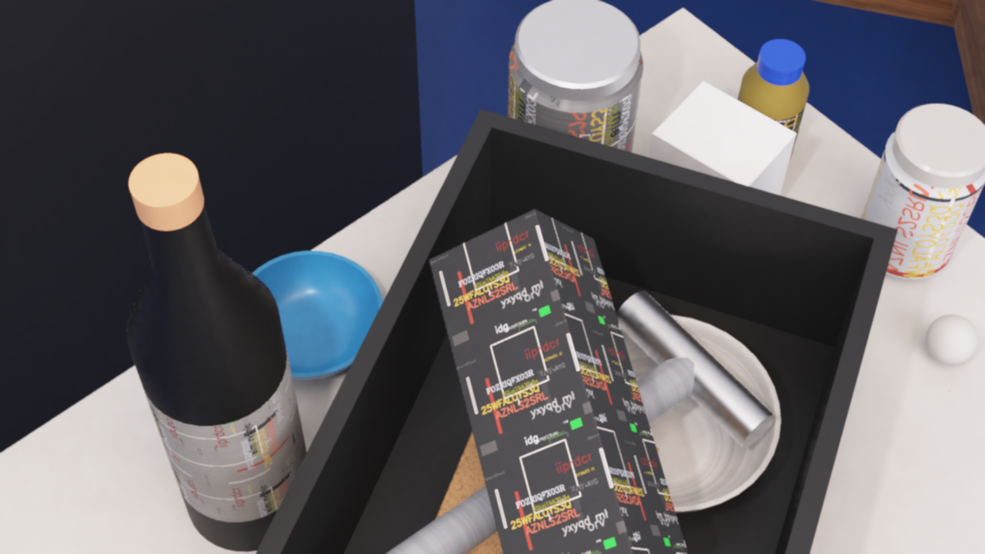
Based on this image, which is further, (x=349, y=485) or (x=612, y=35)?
(x=612, y=35)

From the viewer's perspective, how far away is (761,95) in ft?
3.228

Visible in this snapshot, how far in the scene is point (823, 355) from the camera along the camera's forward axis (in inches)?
37.33

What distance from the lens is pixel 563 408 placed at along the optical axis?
73.3 centimetres

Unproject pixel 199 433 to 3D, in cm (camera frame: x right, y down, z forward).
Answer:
(-14.9, 8.0, 75.3)

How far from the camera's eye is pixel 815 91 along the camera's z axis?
201.8 cm

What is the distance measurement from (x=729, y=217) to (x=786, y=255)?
0.143ft

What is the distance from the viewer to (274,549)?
74.1cm

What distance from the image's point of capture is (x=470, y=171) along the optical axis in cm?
88.4

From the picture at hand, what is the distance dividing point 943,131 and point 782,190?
0.142 meters

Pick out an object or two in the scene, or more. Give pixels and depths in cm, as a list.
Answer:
- jar [928,186]: 90.9 cm

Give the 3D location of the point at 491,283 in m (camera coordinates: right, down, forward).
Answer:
(-0.001, 0.003, 0.770)

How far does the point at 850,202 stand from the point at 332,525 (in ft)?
1.434

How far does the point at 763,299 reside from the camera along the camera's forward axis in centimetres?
94.0

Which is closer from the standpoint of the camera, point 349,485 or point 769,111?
point 349,485

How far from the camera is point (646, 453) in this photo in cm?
76.4

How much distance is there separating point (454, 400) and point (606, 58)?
0.760 feet

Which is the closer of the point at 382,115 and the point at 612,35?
the point at 612,35
